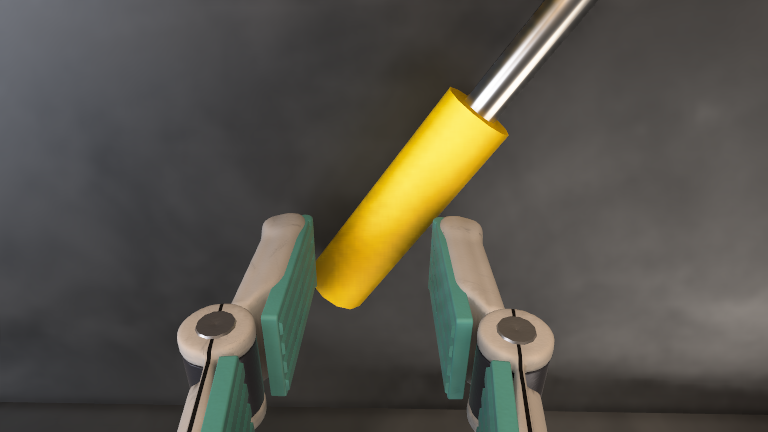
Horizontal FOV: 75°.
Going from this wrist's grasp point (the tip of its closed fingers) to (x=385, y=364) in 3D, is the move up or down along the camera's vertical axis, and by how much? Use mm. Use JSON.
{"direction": "down", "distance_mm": 39}

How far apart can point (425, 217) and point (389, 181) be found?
1.4 centimetres

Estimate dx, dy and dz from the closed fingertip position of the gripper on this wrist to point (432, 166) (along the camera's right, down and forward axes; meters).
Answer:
(0.016, -0.030, -0.004)

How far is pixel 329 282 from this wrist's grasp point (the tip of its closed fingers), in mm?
20

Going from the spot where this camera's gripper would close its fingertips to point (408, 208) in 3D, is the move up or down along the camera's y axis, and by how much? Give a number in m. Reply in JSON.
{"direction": "up", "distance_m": 0.019}

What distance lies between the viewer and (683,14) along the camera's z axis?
13.0cm

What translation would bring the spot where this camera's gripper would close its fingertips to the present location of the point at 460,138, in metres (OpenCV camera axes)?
(0.023, -0.037, -0.008)

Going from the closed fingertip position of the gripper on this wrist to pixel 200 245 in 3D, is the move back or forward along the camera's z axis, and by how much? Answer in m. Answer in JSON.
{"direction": "forward", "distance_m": 0.031}

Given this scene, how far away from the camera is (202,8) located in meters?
0.131

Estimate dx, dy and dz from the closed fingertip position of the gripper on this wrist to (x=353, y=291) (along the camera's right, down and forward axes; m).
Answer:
(-0.006, 0.005, 0.016)

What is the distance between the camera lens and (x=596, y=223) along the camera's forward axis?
0.161 meters

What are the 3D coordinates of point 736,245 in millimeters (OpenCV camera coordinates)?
(115, 10, 165)

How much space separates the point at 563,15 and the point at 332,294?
9.7 centimetres

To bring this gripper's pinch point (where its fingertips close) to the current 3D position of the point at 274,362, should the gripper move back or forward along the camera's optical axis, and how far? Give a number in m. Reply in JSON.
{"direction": "back", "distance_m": 0.025}

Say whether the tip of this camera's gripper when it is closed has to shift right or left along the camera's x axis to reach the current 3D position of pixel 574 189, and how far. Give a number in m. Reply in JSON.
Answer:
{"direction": "right", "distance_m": 0.062}

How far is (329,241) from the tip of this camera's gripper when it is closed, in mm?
35

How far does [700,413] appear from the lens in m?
0.204

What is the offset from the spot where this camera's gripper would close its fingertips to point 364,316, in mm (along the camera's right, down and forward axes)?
(-4, 19, 46)

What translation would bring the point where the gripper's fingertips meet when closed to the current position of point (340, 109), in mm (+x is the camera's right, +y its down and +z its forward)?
(-9, -48, 8)
